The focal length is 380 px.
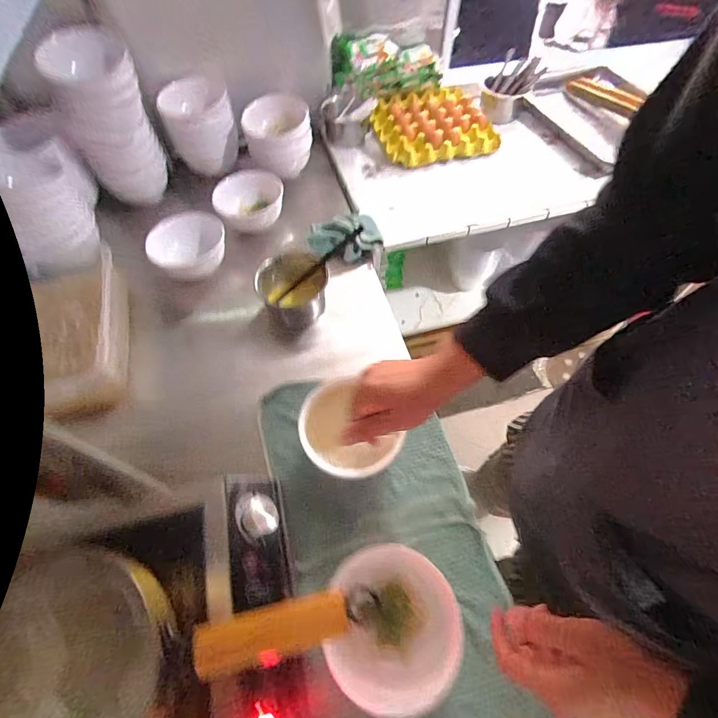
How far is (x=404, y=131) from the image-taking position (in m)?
1.00

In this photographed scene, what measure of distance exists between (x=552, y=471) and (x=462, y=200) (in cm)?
89.9

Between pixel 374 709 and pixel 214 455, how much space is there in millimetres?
505

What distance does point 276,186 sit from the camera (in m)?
0.89

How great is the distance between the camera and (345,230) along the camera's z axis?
0.80m

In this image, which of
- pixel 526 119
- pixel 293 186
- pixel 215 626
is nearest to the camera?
pixel 215 626

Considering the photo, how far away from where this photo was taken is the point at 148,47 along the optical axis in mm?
1034

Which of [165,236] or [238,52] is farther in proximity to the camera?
[238,52]

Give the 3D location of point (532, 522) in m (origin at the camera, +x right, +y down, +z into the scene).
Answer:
(0.228, 0.215, 0.500)

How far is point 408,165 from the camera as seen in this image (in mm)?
988

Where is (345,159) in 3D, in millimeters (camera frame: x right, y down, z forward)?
(-36, -531, 1013)

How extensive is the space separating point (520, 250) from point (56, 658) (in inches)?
47.62

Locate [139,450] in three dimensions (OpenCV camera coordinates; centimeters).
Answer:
(-39.6, 16.4, 68.7)

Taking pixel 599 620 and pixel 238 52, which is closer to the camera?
pixel 599 620

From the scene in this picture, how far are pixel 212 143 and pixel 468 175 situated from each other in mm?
673

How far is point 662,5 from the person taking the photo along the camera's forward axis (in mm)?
1582

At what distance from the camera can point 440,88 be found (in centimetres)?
111.6

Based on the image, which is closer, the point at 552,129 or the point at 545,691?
the point at 545,691

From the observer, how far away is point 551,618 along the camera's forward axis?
333 mm

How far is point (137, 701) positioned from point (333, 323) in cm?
62.6

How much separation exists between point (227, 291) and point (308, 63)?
799mm

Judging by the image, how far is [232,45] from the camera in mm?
1059

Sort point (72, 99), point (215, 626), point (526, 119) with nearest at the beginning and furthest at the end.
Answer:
point (215, 626) → point (72, 99) → point (526, 119)
